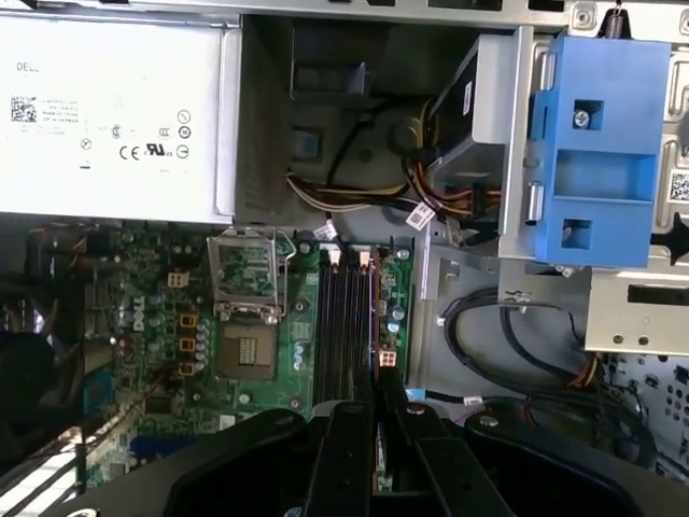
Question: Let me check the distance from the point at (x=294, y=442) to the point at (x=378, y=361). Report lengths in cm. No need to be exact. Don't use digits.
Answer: Twenty-one centimetres

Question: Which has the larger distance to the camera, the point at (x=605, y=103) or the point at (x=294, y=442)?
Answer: The point at (x=605, y=103)

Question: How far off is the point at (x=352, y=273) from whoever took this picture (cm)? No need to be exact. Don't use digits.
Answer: Thirty-one centimetres

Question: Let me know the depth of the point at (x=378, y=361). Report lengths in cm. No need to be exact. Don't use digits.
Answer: Thirty-one centimetres

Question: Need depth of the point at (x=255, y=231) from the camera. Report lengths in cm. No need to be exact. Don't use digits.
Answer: Twenty-nine centimetres

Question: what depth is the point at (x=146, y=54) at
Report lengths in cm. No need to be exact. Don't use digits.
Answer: Sixteen centimetres

